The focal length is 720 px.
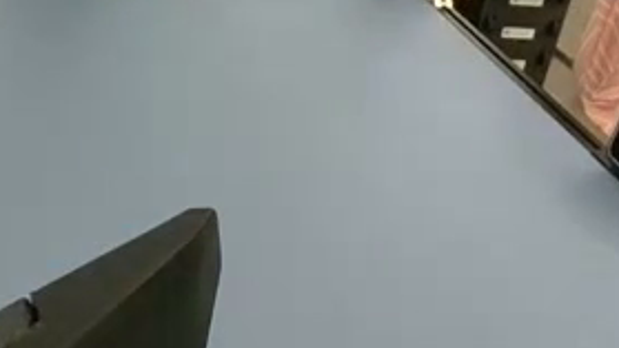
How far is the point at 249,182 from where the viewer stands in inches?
15.09

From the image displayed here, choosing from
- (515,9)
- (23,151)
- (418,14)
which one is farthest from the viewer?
(515,9)

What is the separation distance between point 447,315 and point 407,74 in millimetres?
250

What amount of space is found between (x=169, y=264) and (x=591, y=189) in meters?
0.393

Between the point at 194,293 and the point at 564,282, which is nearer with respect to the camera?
the point at 194,293

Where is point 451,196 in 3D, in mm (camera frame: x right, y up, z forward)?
(81, -12, 403)

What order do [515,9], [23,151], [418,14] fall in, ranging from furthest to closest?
1. [515,9]
2. [418,14]
3. [23,151]

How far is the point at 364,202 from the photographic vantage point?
15.12 inches

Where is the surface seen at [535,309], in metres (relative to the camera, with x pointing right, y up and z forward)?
(0.107, -0.063, 0.335)

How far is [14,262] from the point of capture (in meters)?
0.310

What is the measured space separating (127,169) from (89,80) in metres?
0.095

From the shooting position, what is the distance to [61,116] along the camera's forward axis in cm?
40.7

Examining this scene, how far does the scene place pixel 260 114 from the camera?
1.455 feet

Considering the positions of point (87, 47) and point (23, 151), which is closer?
point (23, 151)

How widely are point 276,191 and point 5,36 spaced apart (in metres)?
0.223

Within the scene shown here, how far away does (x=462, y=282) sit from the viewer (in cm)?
34.2

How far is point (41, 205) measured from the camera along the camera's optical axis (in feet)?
1.123

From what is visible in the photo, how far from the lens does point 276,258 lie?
0.338 meters

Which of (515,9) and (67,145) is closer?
(67,145)

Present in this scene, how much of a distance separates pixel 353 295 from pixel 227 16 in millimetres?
307

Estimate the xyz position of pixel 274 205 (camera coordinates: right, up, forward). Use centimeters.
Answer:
(-1.7, -1.5, 37.0)

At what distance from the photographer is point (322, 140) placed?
1.410 feet
